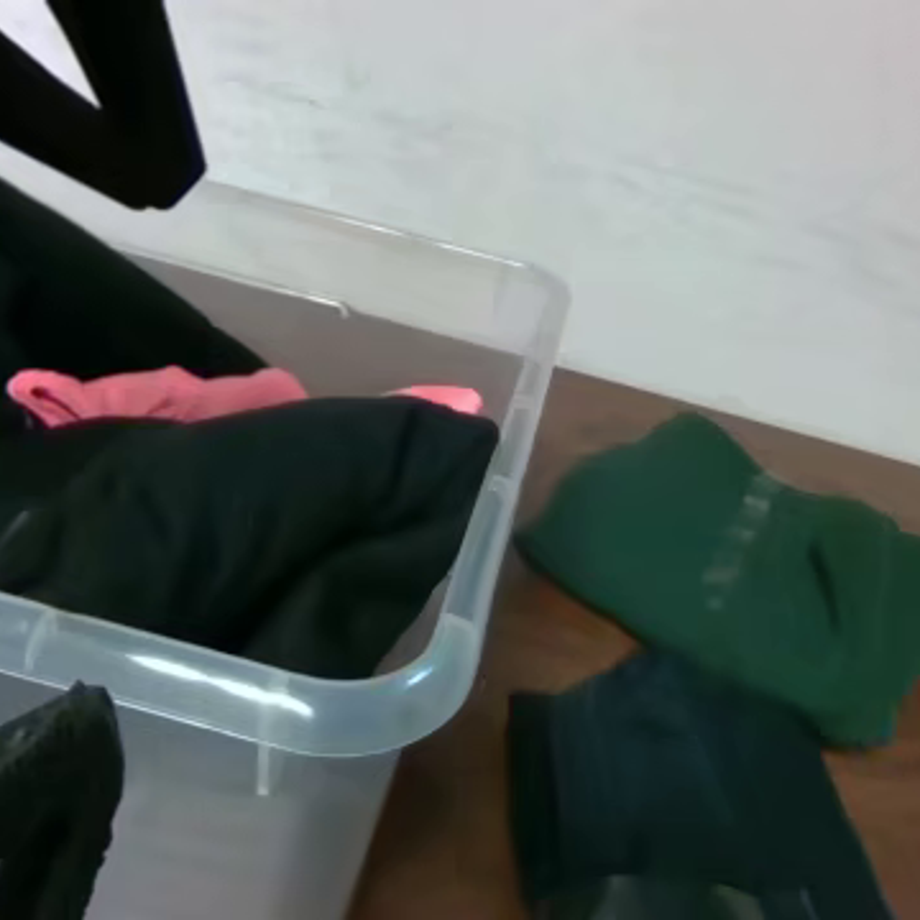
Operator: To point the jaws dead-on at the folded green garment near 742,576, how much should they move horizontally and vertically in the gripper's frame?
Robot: 9.1 cm right; 12.4 cm down.
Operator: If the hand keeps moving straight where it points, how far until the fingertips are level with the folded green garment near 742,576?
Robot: About 23.2 cm.
